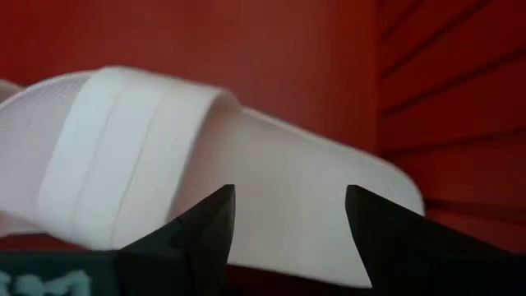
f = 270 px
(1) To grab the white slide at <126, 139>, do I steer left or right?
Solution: left
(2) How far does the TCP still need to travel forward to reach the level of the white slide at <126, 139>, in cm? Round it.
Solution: about 2 centimeters
